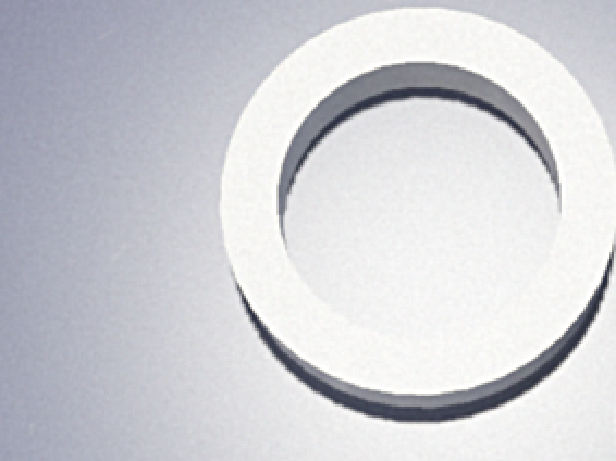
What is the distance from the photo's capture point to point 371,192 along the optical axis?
2.107 ft

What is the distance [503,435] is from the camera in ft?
2.046

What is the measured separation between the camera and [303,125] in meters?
0.628

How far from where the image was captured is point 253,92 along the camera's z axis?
2.137 feet

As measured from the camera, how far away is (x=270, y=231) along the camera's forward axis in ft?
2.025
